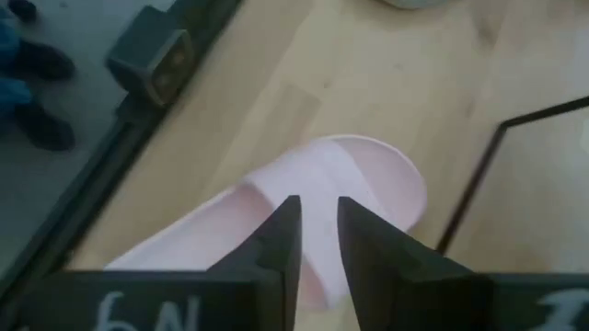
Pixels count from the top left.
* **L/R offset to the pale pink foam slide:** Right by 2 cm.
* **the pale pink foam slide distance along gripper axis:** 9 cm.
